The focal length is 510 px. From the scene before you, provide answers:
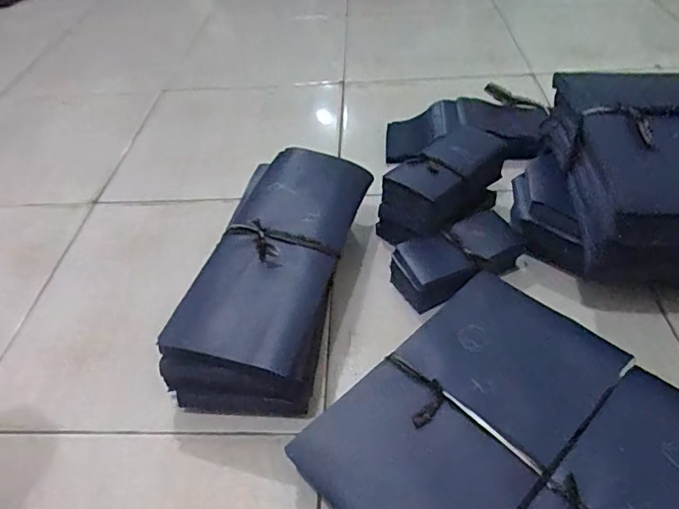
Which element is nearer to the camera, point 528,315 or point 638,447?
point 638,447

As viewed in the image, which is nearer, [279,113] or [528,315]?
[528,315]

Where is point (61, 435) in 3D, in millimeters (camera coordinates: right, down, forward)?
(-294, 192, 539)

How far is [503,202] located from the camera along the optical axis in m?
0.77

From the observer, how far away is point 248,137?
3.693ft

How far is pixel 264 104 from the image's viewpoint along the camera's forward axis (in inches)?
40.80

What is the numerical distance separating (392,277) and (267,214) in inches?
6.99

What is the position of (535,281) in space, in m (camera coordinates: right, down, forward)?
(0.252, 0.035, 0.656)

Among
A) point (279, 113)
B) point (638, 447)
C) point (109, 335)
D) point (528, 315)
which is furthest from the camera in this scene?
point (279, 113)

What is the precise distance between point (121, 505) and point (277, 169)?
0.44 meters

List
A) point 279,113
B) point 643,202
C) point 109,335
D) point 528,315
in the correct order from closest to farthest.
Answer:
point 643,202
point 528,315
point 109,335
point 279,113

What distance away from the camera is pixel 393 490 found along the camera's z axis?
46.0 centimetres

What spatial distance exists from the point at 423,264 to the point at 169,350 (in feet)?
1.03

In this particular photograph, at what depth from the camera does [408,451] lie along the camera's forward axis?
0.47 metres

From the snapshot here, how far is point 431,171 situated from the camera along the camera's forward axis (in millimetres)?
672

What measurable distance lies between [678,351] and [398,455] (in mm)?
337

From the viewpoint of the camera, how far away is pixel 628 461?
43.9cm

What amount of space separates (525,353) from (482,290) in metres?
0.09

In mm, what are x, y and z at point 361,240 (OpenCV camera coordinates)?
(30, -20, 696)

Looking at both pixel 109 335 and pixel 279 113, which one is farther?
pixel 279 113

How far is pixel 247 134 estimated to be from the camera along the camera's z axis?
3.681 ft

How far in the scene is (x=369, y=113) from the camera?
1193 millimetres

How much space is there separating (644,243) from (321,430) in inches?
14.91
